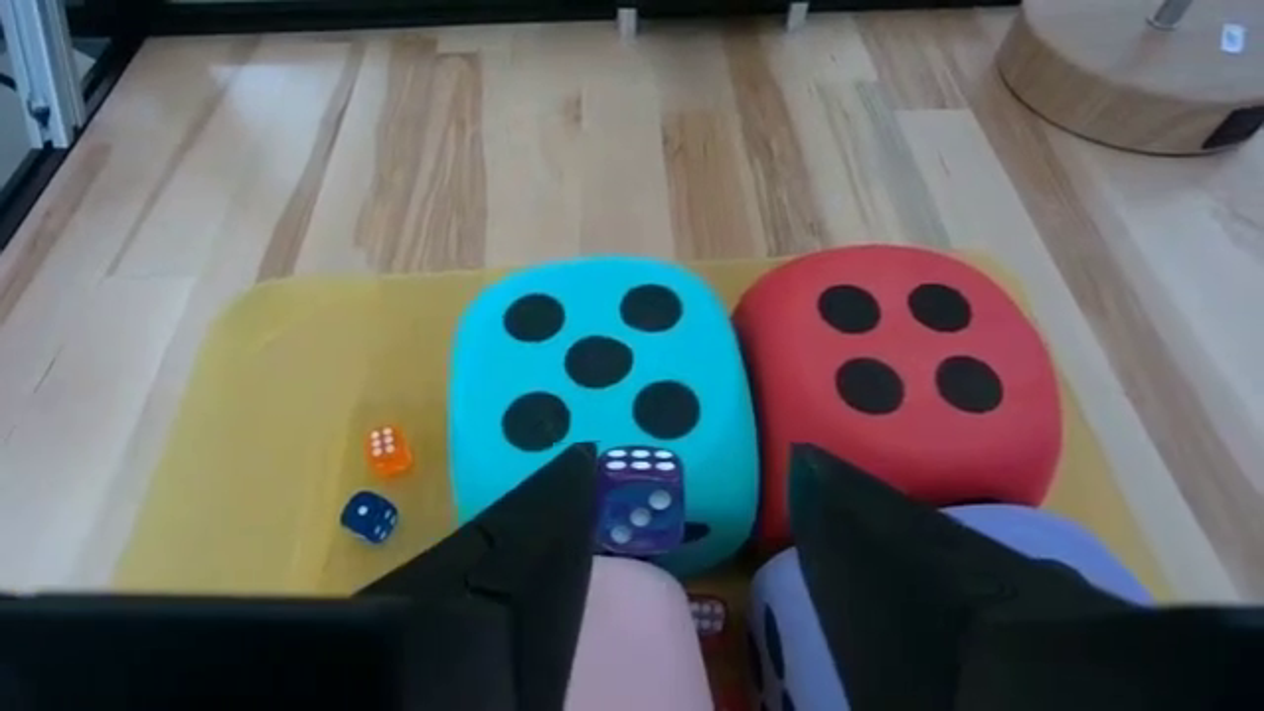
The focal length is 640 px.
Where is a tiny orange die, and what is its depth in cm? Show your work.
Location: (388, 453)
Edges: (376, 427), (399, 473)
Size in pixels = √((399 - 376)² + (473 - 427)²) = 51 px
True size ≈ 1.9 cm
Distance = focal length × true size / size in pixels = 640 × 1.9 / 51 = 23.8 cm
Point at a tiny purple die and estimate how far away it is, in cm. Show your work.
Location: (370, 514)
Edges: (346, 504), (394, 528)
Size in pixels = √((394 - 346)² + (528 - 504)²) = 54 px
True size ≈ 1.8 cm
Distance = focal length × true size / size in pixels = 640 × 1.8 / 54 = 21.3 cm
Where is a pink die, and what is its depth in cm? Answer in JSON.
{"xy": [638, 670], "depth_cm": 12.8}
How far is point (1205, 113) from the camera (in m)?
0.315
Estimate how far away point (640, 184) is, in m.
0.327
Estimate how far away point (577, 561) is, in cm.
8.7
